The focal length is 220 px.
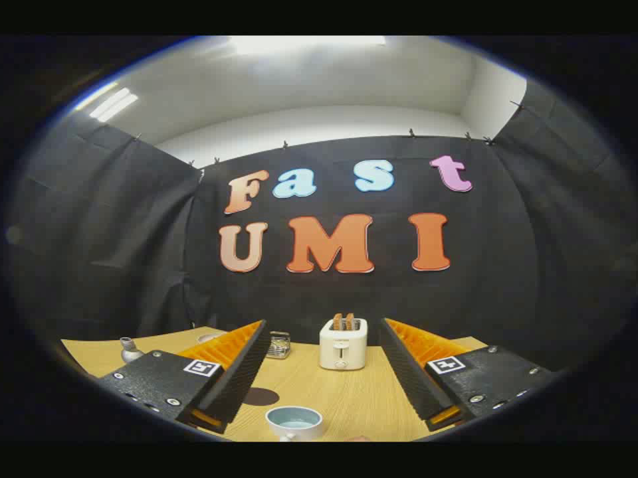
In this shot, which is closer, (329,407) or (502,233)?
(329,407)

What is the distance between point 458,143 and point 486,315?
3.093 feet

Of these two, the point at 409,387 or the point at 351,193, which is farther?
the point at 351,193

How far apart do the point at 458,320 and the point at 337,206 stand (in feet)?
2.476

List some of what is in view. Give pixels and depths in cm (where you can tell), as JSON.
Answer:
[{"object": "wooden table", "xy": [351, 392], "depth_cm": 39.7}, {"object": "dark round coaster", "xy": [260, 396], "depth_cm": 36.7}, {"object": "white toaster", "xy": [343, 343]}, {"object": "small grey bottle-like vessel", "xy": [129, 350]}, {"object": "small metal rack", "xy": [278, 344]}, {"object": "pale cup", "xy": [294, 423]}]

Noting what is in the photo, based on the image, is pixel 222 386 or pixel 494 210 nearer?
pixel 222 386

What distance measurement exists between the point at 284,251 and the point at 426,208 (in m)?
0.646

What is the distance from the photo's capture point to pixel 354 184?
0.918 m

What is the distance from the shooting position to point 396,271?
2.621 feet

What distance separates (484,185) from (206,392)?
1.130 metres

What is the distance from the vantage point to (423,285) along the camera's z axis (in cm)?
76.0

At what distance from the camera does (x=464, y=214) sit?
769mm

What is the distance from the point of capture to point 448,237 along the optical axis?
0.771m

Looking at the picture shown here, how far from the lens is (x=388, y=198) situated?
867 mm

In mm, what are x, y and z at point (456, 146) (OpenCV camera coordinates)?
(681, -538, 832)

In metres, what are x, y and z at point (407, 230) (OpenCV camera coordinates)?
(0.351, -0.041, 0.821)

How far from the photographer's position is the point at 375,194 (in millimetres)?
885

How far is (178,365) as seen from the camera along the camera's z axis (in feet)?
0.196
